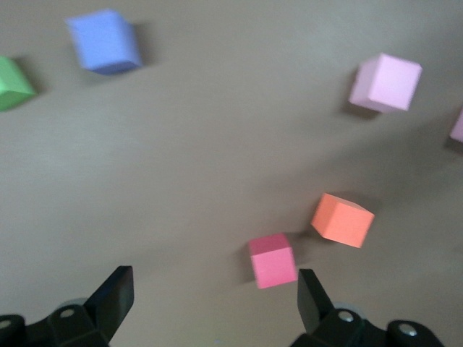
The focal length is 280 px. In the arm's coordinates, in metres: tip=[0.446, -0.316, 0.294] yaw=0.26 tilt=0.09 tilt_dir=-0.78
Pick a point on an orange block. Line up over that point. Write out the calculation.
Orange block: pixel (341, 220)
Where the gripper would land: (219, 184)
Gap right in the image ≈ 0.183 m
Gap up in the image ≈ -0.050 m
Image right, in the arm's axes = (cos(yaw), sin(yaw)) = (cos(0.26), sin(0.26)) = (0.966, 0.257)
Image up, in the arm's axes = (-sin(yaw), cos(yaw)) = (-0.257, 0.966)
Move = gap right * image right + gap up * image up = 0.183 * (0.966, 0.257) + (-0.050) * (-0.257, 0.966) = (0.190, -0.001) m
Target = tip + move = (0.446, -0.316) + (0.190, -0.001) = (0.636, -0.317) m
Distance to move = sqrt(0.190^2 + (-0.001)^2) = 0.190 m
Lined up already (within 0.02 m)? 0.190 >= 0.02, so no
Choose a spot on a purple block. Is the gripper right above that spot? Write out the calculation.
Purple block: pixel (386, 81)
Where the gripper would land: (219, 184)
Gap right in the image ≈ 0.236 m
Gap up in the image ≈ 0.151 m
Image right, in the arm's axes = (cos(yaw), sin(yaw)) = (cos(0.26), sin(0.26)) = (0.966, 0.257)
Image up, in the arm's axes = (-sin(yaw), cos(yaw)) = (-0.257, 0.966)
Move = gap right * image right + gap up * image up = 0.236 * (0.966, 0.257) + 0.151 * (-0.257, 0.966) = (0.189, 0.207) m
Target = tip + move = (0.446, -0.316) + (0.189, 0.207) = (0.635, -0.109) m
Distance to move = sqrt(0.189^2 + 0.207^2) = 0.280 m
Lined up (within 0.02 m)? 0.280 >= 0.02, so no
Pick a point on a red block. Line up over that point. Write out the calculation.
Red block: pixel (272, 258)
Where the gripper would land: (219, 184)
Gap right in the image ≈ 0.079 m
Gap up in the image ≈ -0.108 m
Image right, in the arm's axes = (cos(yaw), sin(yaw)) = (cos(0.26), sin(0.26)) = (0.966, 0.257)
Image up, in the arm's axes = (-sin(yaw), cos(yaw)) = (-0.257, 0.966)
Move = gap right * image right + gap up * image up = 0.079 * (0.966, 0.257) + (-0.108) * (-0.257, 0.966) = (0.104, -0.084) m
Target = tip + move = (0.446, -0.316) + (0.104, -0.084) = (0.550, -0.400) m
Distance to move = sqrt(0.104^2 + (-0.084)^2) = 0.134 m
Lined up already (within 0.02 m)? 0.134 >= 0.02, so no
